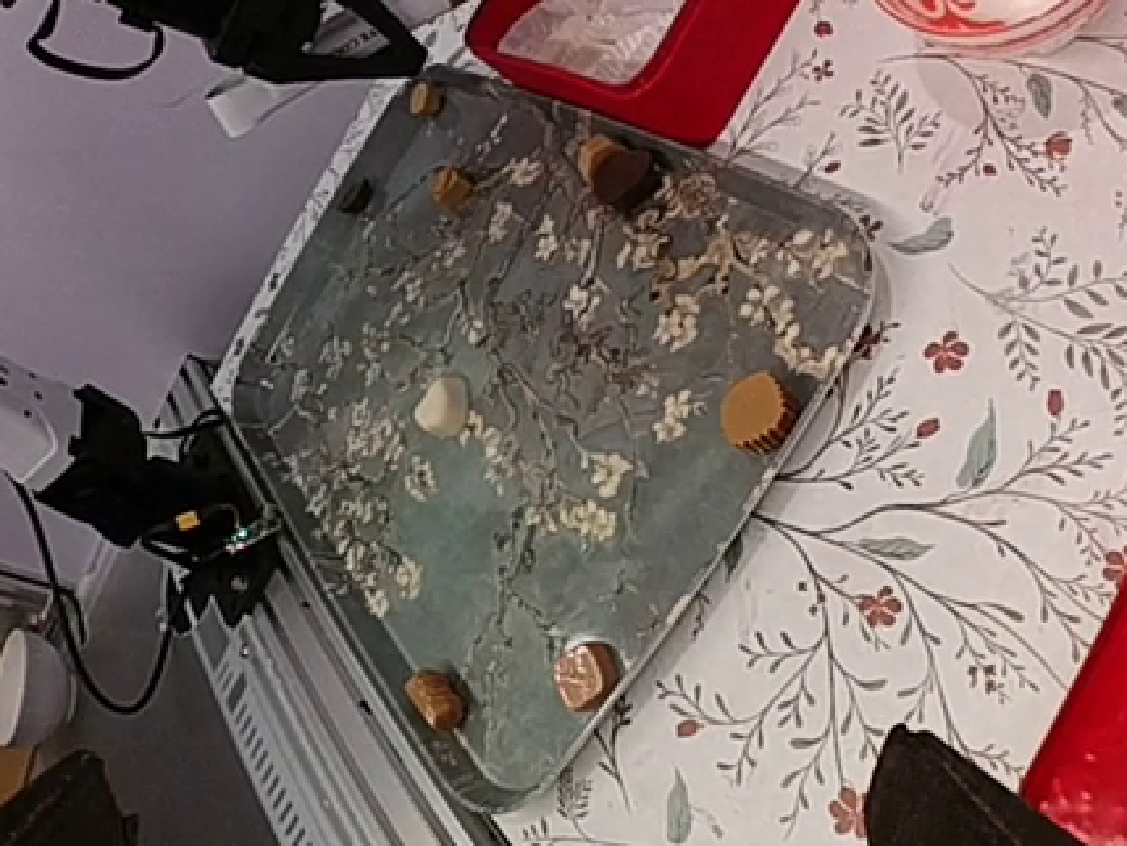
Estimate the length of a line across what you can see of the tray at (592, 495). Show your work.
Actual size: about 30.6 cm
Edges: (361, 645), (670, 147)
Size in pixels = sqrt((670 - 361)^2 + (645 - 147)^2) = 586 px
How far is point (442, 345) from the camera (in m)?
0.519
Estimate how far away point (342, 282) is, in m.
0.635
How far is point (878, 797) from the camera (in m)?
0.091
